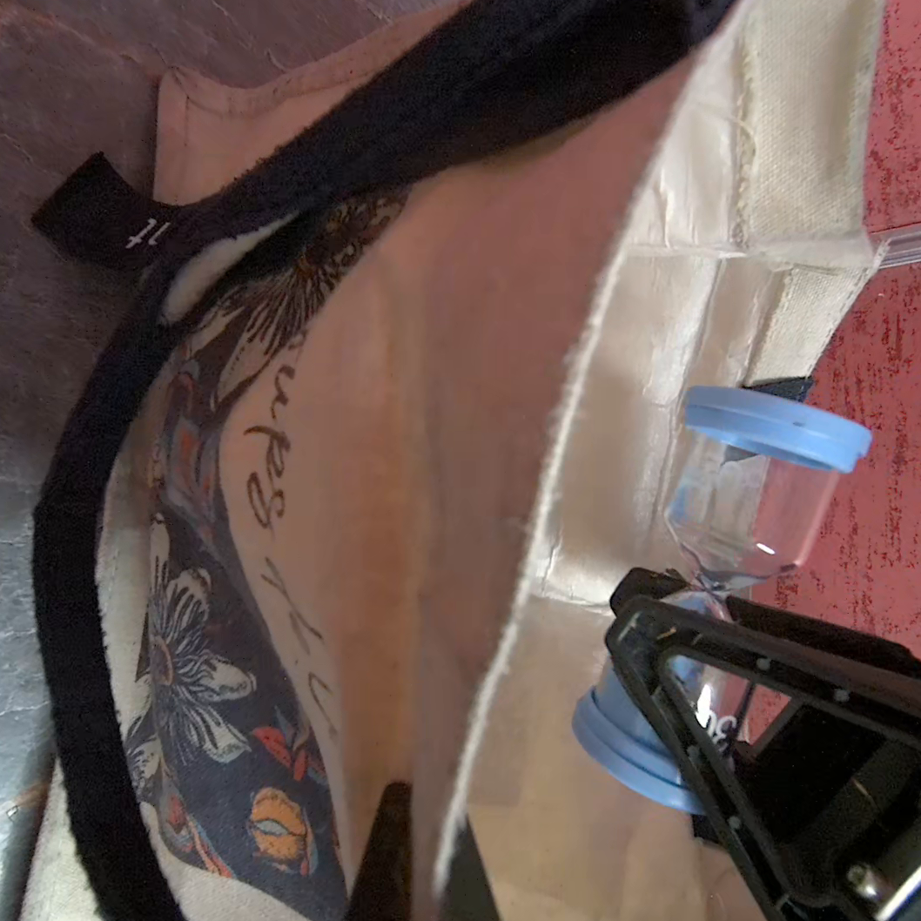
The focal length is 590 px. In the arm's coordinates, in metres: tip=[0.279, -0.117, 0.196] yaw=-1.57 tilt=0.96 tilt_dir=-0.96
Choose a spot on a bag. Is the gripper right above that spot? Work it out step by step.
Bag: at (260, 378)
Spot straight below the gripper: (351, 775)
Gap right in the picture ≈ 0.004 m
Gap up in the picture ≈ 0.072 m
Picture right, in the arm's axes = (cos(yaw), sin(yaw)) = (cos(-1.57), sin(-1.57)) = (0.001, -1.000)
Picture up, in the arm's axes = (-sin(yaw), cos(yaw)) = (1.000, 0.001)
Move = gap right × picture right + gap up × picture up = 0.004 × (0.001, -1.000) + 0.072 × (1.000, 0.001) = (0.072, -0.004) m
Target = tip + move = (0.279, -0.117) + (0.072, -0.004) = (0.351, -0.121) m
Distance to move = √(0.072² + (-0.004)²) = 0.072 m
Lined up (within 0.02 m)? 0.072 ≥ 0.02, so no
